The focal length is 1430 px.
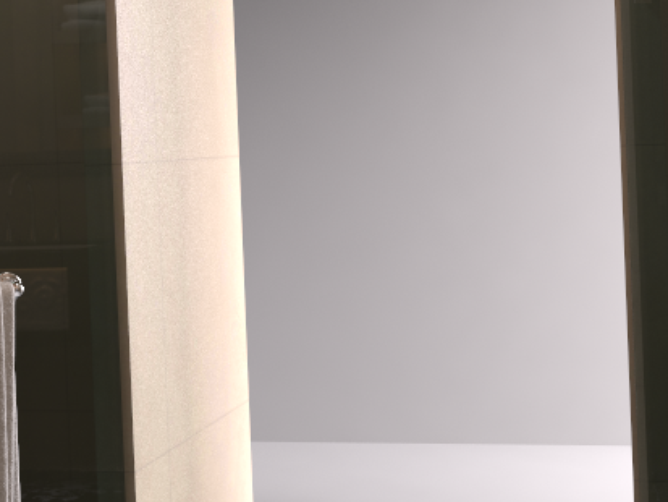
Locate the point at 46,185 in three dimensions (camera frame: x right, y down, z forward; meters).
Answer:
(-1.24, -0.28, 6.19)

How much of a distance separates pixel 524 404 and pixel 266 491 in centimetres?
114

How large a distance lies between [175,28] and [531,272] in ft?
8.50

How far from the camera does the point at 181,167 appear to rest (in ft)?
10.8

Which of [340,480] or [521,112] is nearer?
[340,480]

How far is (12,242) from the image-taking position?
6099 millimetres

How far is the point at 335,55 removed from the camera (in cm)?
563

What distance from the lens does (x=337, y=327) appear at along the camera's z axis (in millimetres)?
5719

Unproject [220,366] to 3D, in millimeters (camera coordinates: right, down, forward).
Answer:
(-277, 281, 3544)

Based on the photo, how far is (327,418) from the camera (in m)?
5.76

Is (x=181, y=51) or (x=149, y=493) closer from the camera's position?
(x=149, y=493)

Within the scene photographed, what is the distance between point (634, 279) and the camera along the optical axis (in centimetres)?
556

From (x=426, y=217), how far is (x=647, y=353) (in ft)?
3.24

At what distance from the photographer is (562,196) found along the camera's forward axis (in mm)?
5466

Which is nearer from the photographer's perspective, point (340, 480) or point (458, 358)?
point (340, 480)

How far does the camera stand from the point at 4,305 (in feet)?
9.00

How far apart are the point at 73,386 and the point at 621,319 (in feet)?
7.58

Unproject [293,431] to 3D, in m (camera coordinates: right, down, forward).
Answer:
(-0.16, 0.72, 5.80)

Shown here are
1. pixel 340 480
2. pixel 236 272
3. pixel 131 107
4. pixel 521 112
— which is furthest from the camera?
pixel 521 112

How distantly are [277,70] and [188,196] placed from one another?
2.43 m

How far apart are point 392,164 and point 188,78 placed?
2340 millimetres

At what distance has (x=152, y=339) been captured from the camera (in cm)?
310

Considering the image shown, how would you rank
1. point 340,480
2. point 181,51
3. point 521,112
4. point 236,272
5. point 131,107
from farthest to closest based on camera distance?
1. point 521,112
2. point 340,480
3. point 236,272
4. point 181,51
5. point 131,107
